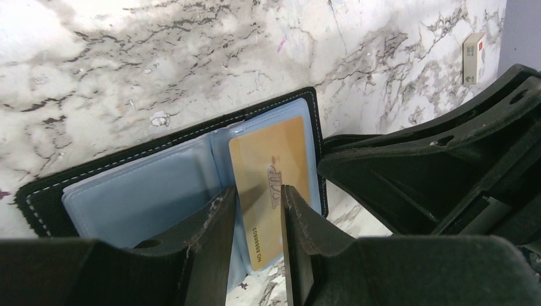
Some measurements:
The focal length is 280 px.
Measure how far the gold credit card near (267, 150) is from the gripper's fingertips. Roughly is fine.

The gold credit card near (267, 150) is 2 cm away.

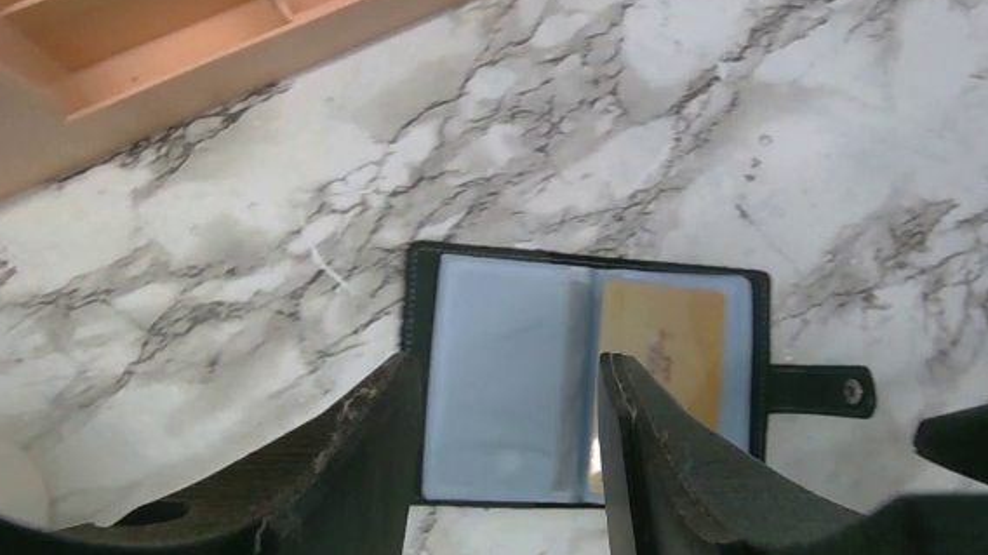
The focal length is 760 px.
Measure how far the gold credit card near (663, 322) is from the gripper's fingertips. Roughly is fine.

The gold credit card near (663, 322) is 17 cm away.

